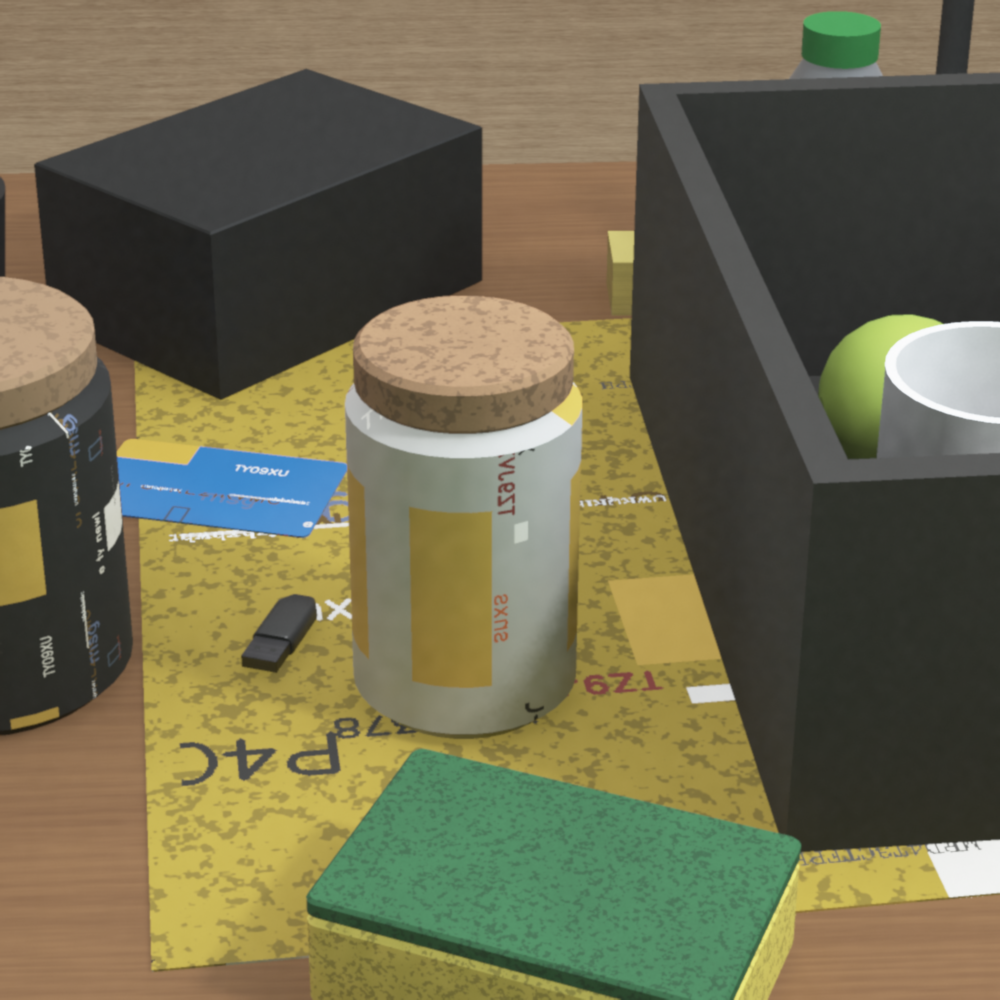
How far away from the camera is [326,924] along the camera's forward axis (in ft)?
2.010

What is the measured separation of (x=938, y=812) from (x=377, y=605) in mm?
173

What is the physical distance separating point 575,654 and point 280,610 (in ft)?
0.334

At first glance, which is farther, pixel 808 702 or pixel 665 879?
pixel 808 702

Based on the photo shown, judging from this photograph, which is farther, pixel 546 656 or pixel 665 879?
pixel 546 656

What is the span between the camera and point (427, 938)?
600 mm

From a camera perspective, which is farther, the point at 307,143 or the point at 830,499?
the point at 307,143

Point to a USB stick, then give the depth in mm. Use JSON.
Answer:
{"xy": [280, 633], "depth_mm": 768}

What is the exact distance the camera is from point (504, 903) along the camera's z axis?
0.609m

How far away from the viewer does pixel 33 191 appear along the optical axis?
3.630 feet

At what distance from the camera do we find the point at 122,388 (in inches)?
36.80

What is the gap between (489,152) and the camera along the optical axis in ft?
10.673

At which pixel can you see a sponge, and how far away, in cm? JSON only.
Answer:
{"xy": [546, 895], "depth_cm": 61.2}

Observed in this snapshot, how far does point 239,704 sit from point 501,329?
0.478 feet

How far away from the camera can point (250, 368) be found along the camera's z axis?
930mm

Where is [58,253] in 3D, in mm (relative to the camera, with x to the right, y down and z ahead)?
(-176, -98, 960)

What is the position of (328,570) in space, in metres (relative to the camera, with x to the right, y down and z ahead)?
(-0.058, 0.024, 0.816)

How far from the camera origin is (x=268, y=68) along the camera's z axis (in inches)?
139.33

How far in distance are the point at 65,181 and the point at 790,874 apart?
0.455 metres
